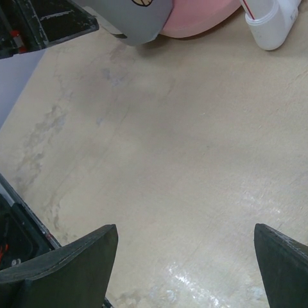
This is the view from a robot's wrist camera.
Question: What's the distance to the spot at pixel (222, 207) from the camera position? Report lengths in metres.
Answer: Roughly 0.27m.

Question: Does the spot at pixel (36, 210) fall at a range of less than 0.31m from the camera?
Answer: No.

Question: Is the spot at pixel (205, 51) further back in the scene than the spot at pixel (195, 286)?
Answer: Yes.

